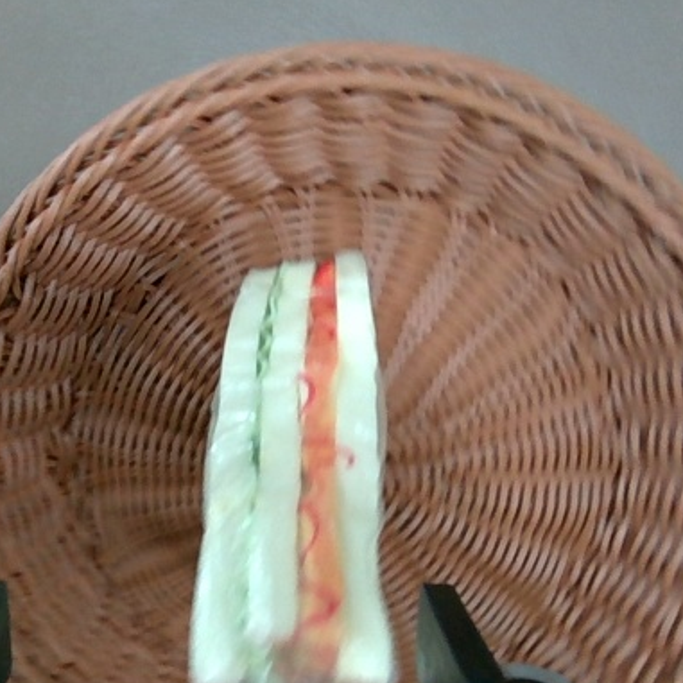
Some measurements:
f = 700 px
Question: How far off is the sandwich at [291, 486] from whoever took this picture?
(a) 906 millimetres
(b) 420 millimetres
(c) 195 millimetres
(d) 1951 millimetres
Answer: (c) 195 millimetres

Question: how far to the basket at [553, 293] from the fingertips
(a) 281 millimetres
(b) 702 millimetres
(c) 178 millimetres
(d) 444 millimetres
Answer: (c) 178 millimetres

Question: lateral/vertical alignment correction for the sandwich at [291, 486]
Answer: Right 18 millimetres, up 15 millimetres.

